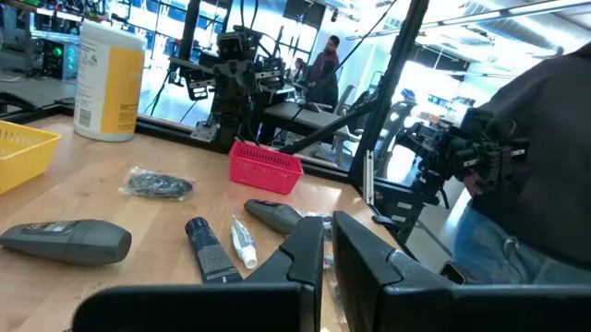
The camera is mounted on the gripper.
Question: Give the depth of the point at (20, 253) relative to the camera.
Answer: 29.1 cm.

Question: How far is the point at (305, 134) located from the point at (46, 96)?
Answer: 357.6 cm.

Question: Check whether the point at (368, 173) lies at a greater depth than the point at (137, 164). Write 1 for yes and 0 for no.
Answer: 1

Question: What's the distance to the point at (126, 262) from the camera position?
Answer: 32.3 cm.

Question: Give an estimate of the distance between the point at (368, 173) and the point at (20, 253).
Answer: 67.0 cm.

